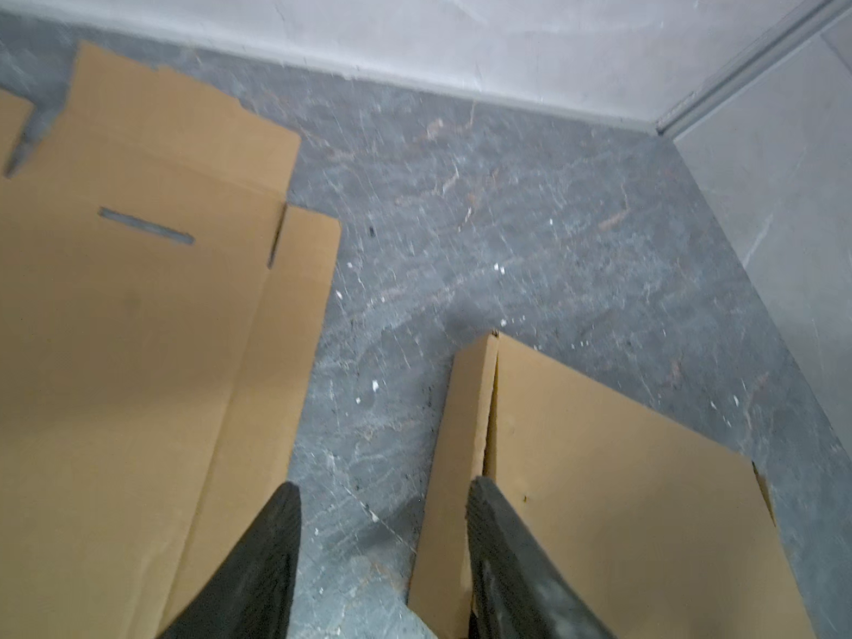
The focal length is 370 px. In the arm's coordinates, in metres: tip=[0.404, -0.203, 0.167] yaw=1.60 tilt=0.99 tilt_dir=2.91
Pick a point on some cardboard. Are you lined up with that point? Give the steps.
Cardboard: at (641, 504)
Where the gripper would land if lowered vertically: (291, 501)
Error right in the image ~ 0.221 m
Error up in the image ~ -0.005 m
Image right, in the arm's axes = (cos(yaw), sin(yaw)) = (cos(1.60), sin(1.60)) = (-0.029, 1.000)
Image up, in the arm's axes = (-sin(yaw), cos(yaw)) = (-1.000, -0.029)
Move = error right * image right + error up * image up = 0.221 * (-0.029, 1.000) + (-0.005) * (-1.000, -0.029) = (-0.001, 0.221) m
Goal = tip + move = (0.404, -0.203) + (-0.001, 0.221) = (0.403, 0.018) m
Distance to move = sqrt((-0.001)**2 + 0.221**2) = 0.221 m
Lined up (within 0.02 m)? 0.221 >= 0.02, so no
